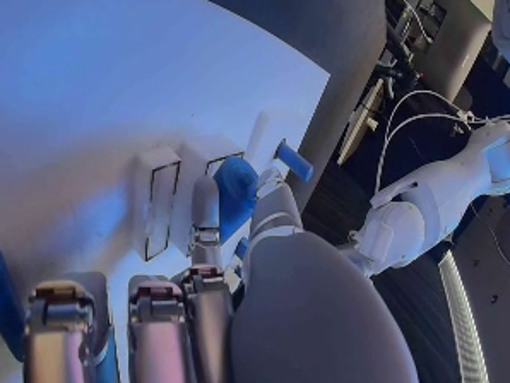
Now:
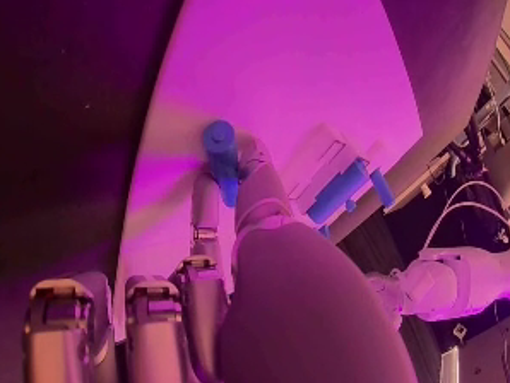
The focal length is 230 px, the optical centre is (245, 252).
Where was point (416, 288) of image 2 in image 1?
[376, 246]
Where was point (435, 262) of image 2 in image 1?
[391, 203]
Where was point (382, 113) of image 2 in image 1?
[237, 84]
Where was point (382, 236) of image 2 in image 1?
[344, 185]
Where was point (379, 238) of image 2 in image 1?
[341, 189]
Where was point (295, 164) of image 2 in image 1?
[135, 221]
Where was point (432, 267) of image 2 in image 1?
[388, 211]
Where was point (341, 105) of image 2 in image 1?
[146, 121]
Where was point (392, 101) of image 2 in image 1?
[244, 62]
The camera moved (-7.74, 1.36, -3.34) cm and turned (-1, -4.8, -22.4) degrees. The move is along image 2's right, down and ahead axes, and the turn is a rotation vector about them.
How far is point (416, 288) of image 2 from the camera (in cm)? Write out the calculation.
Match in image 1: (376, 246)
Lens distortion: too large to triangulate
Depth: about 32.9 cm
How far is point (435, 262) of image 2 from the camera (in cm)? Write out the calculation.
Match in image 1: (391, 203)
Lens distortion: too large to triangulate
Depth: about 33.6 cm
